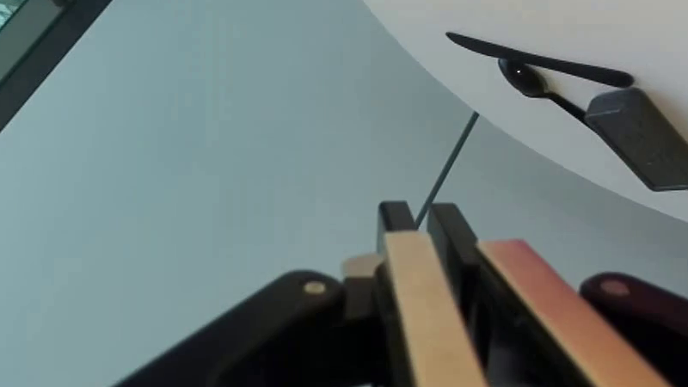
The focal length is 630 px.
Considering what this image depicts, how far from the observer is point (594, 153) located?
0.748m

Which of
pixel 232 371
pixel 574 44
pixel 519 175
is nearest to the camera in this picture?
pixel 232 371

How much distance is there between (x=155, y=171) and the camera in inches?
44.76

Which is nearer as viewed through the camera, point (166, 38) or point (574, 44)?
point (574, 44)

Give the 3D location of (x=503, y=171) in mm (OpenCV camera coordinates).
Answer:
(261, -37, 1055)

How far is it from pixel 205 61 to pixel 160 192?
27.9 centimetres

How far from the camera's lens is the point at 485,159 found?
107.2 cm

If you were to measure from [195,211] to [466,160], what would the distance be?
476 millimetres

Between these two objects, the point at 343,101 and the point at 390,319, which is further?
the point at 343,101

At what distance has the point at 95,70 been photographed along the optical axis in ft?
4.088

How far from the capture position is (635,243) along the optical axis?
96.5 cm

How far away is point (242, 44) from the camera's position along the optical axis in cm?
121.4

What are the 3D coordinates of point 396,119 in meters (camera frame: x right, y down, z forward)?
(0.091, -0.133, 1.123)

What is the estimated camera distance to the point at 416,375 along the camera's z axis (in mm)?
89

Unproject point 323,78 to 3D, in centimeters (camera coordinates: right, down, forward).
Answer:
(-3.8, -21.4, 116.5)

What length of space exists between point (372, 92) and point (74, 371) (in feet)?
2.275

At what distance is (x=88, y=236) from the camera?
1.105 m

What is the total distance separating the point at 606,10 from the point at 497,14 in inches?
4.21

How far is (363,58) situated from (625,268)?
1.842 ft

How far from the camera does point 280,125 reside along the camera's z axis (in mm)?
1140

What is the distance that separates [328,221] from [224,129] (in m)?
0.272

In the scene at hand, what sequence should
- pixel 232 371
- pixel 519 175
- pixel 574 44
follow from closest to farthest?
pixel 232 371 → pixel 574 44 → pixel 519 175

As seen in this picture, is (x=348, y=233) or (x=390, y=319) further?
(x=348, y=233)
